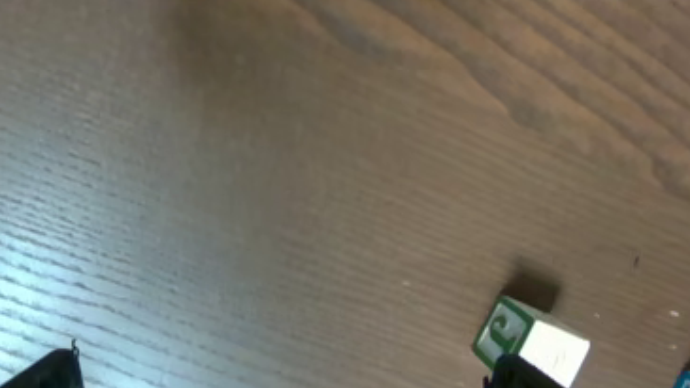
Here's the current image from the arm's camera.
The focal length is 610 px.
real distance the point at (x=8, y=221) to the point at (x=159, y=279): 61 mm.
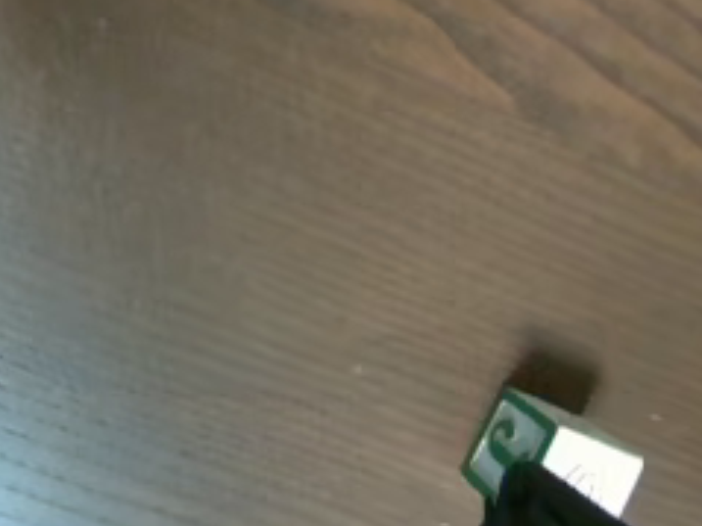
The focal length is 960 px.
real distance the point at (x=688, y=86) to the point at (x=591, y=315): 73 mm.
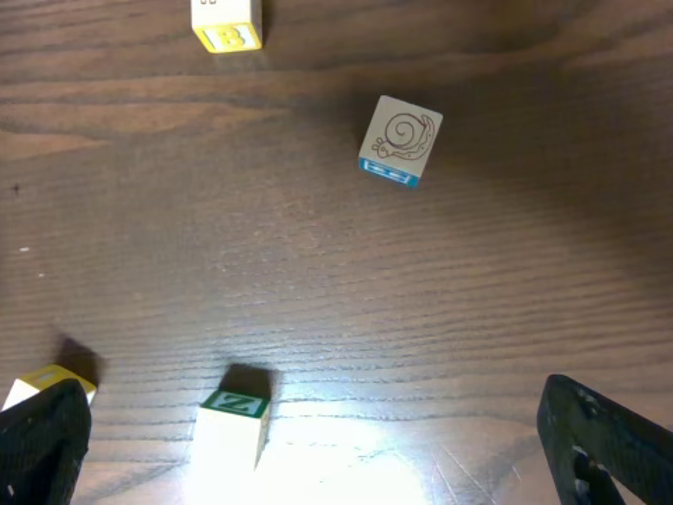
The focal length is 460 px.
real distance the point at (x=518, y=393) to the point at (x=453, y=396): 31 mm.
